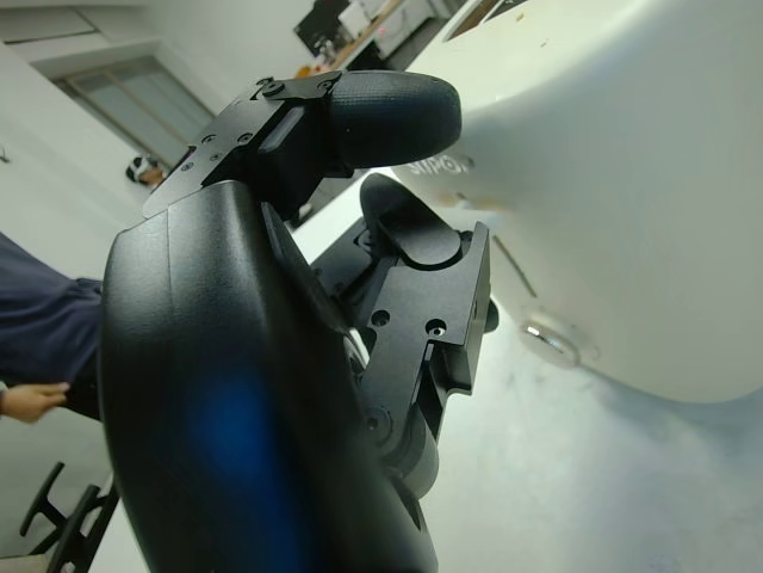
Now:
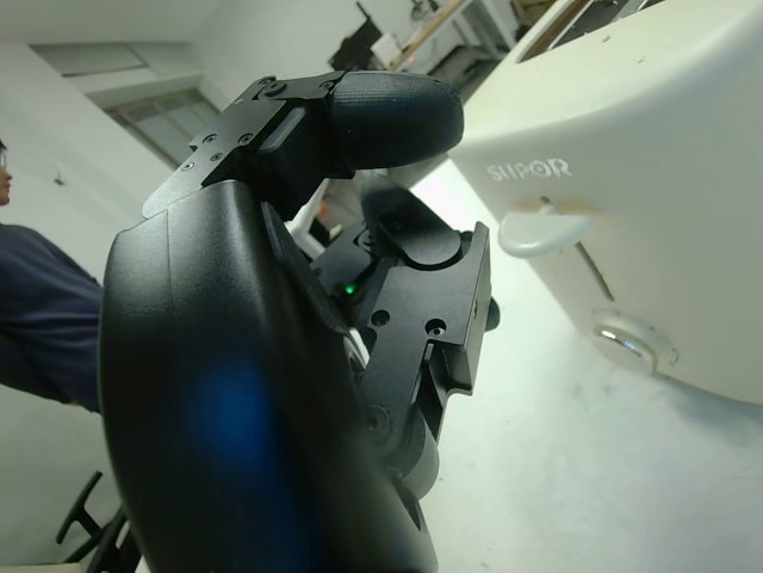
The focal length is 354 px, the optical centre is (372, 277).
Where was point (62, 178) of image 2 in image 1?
[8, 155]
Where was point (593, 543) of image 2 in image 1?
[517, 537]
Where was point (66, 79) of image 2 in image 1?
[10, 47]
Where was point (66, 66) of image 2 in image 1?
[8, 32]
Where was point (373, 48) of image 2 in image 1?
[341, 17]
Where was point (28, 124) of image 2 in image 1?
out of view
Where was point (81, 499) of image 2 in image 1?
[44, 491]
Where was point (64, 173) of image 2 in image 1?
[11, 150]
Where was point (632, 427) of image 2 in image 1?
[560, 420]
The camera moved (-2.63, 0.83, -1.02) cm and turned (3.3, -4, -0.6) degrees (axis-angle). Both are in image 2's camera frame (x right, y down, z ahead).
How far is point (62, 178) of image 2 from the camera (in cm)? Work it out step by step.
Match in image 1: (8, 155)
Lens distortion: too large to triangulate
Depth by eye ≈ 199.7 cm
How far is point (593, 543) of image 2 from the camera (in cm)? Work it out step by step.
Match in image 1: (517, 537)
Lens distortion: small
Corrected for the turn = (517, 537) rotated by (-3.3, 4, 0.6) degrees = (551, 581)
Disparity in x = 551 − 593 = -42 px
Pixels from centre = 551 − 372 = 179 px
Depth = (focal length × move right − pixels from centre × move ahead) ÷ disparity = (354 × (-2.63) − 179 × (-1.02)) ÷ (-42) = (-931.02 − (-182.58)) ÷ (-42) = -748.44 ÷ (-42) = 17.8 cm
